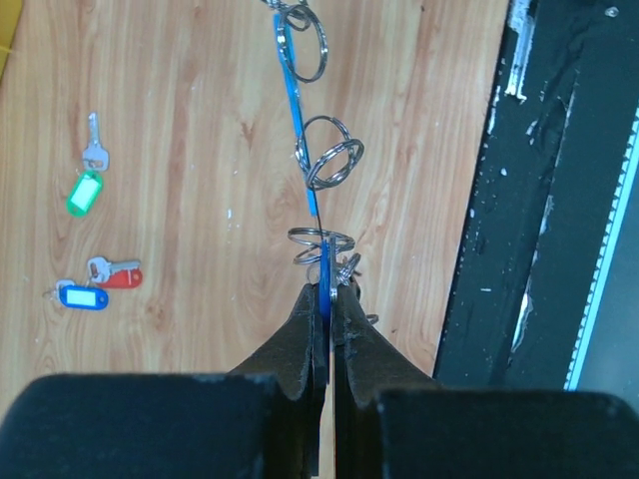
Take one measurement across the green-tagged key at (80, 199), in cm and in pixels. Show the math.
Real size ≈ 4.7 cm
Endpoints: (72, 215), (96, 173)
Size in pixels = sqrt((96 - 72)^2 + (215 - 173)^2) = 48 px
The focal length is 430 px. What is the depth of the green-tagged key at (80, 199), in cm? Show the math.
Depth = focal length * real size / size in pixels = 430 * 4.7 / 48 = 42.1 cm
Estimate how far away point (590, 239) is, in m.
0.374
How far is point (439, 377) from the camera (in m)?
0.408
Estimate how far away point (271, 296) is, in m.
0.408
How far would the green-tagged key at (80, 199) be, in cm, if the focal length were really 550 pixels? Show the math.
Depth = focal length * real size / size in pixels = 550 * 4.7 / 48 = 53.9 cm
